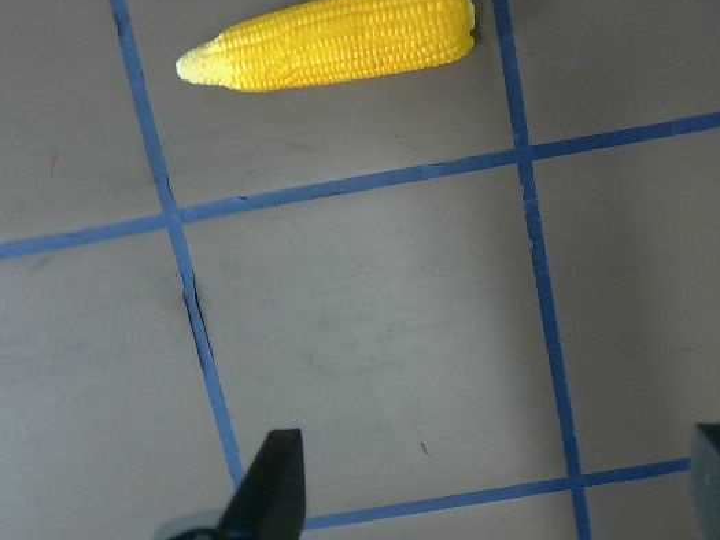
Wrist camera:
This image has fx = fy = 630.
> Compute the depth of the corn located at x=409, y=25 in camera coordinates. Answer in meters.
0.357 meters
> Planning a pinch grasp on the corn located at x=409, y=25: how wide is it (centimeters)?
4.7 centimeters
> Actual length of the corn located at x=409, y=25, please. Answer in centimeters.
18.2 centimeters
